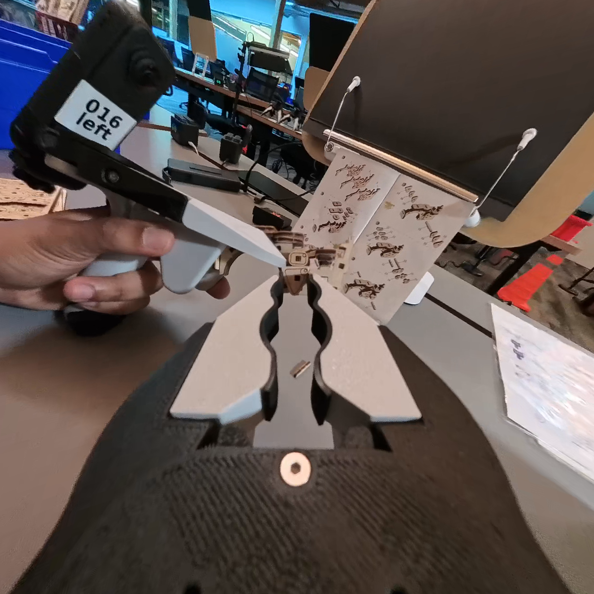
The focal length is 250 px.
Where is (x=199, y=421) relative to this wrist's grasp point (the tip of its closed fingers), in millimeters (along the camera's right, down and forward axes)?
(-25, 46, -90)

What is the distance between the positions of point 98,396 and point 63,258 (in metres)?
0.086

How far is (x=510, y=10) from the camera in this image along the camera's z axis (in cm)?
26.7

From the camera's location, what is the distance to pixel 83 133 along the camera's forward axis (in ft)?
0.541

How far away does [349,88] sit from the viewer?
321mm

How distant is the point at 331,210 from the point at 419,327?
0.628ft

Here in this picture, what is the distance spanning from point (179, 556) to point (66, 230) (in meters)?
0.167

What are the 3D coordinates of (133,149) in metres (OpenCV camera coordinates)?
(-0.328, -0.295, 0.500)

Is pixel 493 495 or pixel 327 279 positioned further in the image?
pixel 327 279

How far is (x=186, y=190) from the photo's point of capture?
0.433 metres

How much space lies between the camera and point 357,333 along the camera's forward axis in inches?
3.56

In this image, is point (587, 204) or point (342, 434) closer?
point (342, 434)

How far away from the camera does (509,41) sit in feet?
0.867

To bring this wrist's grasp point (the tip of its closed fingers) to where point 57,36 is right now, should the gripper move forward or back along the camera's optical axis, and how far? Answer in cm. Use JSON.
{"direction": "forward", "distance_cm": 51.4}

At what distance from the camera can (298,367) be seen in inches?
8.58

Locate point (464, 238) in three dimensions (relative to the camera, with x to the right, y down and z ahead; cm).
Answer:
(124.1, -43.0, 184.6)

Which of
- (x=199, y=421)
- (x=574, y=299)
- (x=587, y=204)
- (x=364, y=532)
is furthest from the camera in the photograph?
(x=587, y=204)

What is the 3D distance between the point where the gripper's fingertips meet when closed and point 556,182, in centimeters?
29.1

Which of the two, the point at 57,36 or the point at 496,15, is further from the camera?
the point at 57,36

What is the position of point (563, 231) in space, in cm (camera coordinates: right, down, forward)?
(128.9, -31.7, 120.6)

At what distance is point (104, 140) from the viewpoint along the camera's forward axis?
177 millimetres

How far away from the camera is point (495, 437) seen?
0.738 feet

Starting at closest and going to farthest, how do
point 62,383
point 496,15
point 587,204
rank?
point 62,383, point 496,15, point 587,204

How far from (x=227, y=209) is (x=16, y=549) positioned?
408 millimetres

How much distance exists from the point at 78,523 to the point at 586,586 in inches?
11.17

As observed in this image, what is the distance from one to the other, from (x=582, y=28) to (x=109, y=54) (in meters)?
0.416

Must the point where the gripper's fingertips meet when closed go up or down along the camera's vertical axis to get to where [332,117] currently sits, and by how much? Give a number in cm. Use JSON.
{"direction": "up", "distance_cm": 23.3}
